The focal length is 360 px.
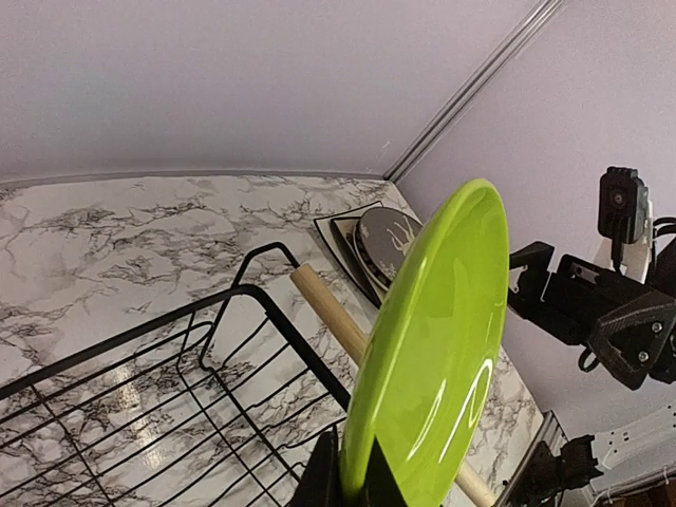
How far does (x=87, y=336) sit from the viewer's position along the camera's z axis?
307 millimetres

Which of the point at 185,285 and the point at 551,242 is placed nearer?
the point at 185,285

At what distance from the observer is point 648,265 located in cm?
22.0

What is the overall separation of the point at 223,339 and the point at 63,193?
299 mm

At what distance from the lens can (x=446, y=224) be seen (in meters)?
0.09

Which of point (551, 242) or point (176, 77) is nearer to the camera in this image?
point (176, 77)

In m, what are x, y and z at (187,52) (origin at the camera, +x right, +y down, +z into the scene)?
(-0.199, -0.264, 0.369)

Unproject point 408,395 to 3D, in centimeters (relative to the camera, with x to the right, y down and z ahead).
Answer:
(2.6, 5.5, 13.8)

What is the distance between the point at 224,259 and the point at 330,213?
10.05 inches

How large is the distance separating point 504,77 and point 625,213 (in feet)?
2.12

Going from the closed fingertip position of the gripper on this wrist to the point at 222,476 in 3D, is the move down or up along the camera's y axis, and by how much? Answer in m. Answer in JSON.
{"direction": "down", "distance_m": 0.169}

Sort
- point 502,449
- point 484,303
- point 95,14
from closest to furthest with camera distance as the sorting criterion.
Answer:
point 484,303 < point 95,14 < point 502,449

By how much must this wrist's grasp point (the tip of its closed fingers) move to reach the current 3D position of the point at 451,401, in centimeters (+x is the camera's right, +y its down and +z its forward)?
(5.4, 1.9, 7.5)

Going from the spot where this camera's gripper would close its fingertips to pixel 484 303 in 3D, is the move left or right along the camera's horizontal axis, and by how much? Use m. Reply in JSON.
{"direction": "right", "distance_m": 0.069}

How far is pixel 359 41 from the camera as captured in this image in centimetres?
49.6

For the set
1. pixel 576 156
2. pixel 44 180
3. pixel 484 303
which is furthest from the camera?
pixel 576 156

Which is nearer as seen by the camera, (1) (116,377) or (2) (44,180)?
(1) (116,377)

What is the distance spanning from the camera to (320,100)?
0.58m

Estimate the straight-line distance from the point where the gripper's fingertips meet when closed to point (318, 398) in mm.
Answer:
355

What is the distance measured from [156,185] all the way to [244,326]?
25.5 cm

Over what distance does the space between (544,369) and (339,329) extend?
67.7 cm

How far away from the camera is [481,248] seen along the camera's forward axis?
0.486 feet

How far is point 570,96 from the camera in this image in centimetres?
59.4

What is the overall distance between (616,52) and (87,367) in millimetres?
1005

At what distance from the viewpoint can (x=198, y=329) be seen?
0.39m

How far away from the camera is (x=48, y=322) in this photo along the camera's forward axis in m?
0.29

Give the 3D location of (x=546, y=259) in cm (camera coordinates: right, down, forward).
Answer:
(17.0, -0.1, 26.8)
